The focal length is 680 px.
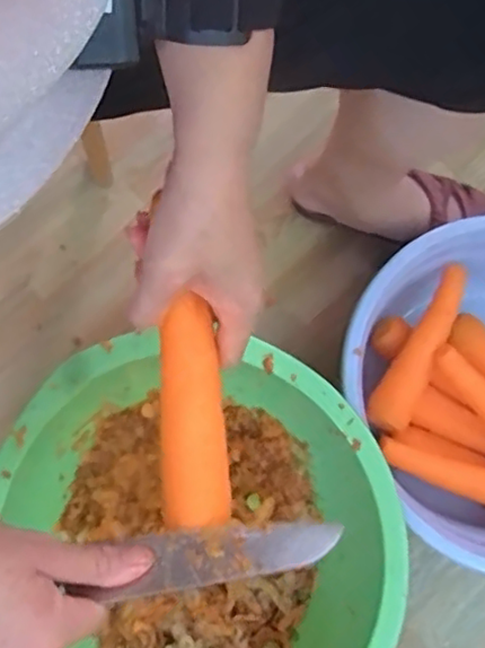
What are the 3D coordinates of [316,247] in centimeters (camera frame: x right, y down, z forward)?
(7.4, -8.3, 70.6)

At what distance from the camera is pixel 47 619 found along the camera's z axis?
0.322 metres

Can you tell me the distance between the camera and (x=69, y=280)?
0.688 metres

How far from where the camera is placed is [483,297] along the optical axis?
28.42 inches

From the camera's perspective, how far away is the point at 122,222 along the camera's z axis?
2.325 feet

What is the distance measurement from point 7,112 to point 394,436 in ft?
1.616

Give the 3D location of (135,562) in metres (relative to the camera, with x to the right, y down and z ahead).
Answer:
(-0.056, 0.120, 0.358)

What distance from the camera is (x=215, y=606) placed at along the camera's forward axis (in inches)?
25.41

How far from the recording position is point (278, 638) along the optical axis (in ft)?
2.110

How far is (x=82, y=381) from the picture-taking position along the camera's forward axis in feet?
1.814

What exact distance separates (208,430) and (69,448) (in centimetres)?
29.6

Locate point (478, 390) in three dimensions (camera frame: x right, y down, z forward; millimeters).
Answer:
(210, 55, 637)

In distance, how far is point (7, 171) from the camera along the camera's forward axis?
0.306 meters

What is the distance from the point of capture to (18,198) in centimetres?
32.7
